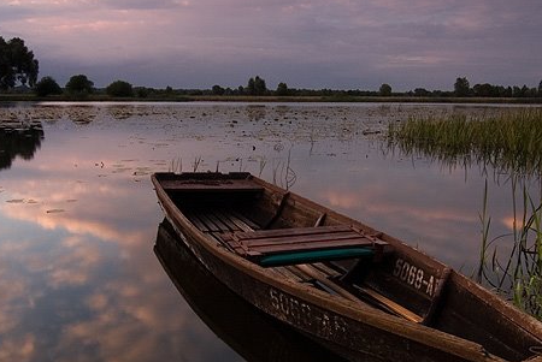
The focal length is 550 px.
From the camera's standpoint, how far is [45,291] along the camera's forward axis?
572 cm

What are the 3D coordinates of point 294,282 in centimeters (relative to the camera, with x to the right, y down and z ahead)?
(18, 78, 422)

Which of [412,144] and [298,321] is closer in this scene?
[298,321]

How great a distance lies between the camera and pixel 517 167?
13942mm

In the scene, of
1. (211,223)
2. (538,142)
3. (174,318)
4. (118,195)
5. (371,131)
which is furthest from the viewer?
(371,131)

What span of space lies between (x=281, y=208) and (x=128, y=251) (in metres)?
2.18

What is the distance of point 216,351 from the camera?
182 inches

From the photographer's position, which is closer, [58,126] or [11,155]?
[11,155]

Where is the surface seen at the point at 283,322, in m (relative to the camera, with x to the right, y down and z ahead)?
(0.11, 1.25, 4.78)

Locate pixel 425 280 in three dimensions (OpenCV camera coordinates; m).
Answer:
(1.34, 0.87, 4.81)

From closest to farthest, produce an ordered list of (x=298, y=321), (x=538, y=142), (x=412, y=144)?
(x=298, y=321) → (x=538, y=142) → (x=412, y=144)

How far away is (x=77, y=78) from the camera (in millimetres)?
66316

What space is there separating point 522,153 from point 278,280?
43.0ft

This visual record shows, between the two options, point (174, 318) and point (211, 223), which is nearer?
point (174, 318)

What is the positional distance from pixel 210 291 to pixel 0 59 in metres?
55.2

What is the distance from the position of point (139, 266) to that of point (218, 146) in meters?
11.9

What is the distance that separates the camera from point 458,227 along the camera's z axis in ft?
28.9

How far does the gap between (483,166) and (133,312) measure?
11560mm

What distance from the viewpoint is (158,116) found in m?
36.5

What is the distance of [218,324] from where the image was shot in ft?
17.1

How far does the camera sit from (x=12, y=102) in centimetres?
5487

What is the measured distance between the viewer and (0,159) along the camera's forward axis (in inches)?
586

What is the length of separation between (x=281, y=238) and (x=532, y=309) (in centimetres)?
244
